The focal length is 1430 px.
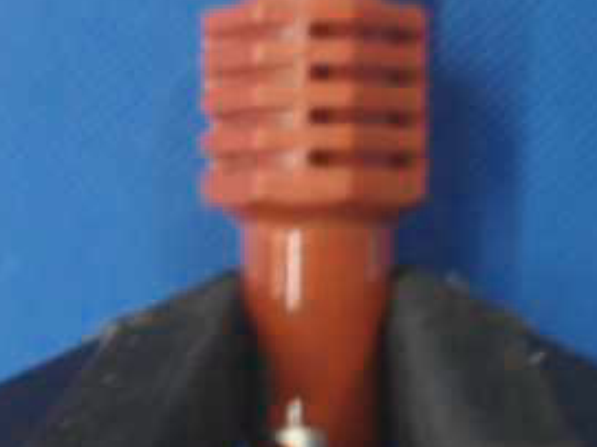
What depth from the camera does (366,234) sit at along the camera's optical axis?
148 mm

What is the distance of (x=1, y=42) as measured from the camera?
150 mm

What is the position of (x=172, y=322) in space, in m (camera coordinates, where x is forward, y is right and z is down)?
(0.128, -0.011, 0.009)

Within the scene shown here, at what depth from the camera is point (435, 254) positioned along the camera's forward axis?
0.15 m

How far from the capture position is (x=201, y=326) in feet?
0.41

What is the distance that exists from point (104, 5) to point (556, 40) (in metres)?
0.05

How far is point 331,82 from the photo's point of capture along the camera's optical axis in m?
0.14

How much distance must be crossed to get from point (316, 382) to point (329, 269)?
1.2 cm

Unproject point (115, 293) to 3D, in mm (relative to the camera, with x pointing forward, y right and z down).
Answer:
(148, -19, 7)

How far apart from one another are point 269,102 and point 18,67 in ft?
0.09

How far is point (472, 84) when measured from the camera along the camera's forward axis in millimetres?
148

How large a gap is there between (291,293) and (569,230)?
29 mm

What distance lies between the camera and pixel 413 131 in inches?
5.87

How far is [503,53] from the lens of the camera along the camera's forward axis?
0.15 m

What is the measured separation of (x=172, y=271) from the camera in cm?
14.9

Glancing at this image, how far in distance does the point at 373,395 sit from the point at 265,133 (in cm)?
2.9

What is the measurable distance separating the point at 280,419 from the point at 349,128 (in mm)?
31

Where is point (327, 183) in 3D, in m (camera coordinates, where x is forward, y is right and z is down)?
(0.142, 0.003, -0.004)
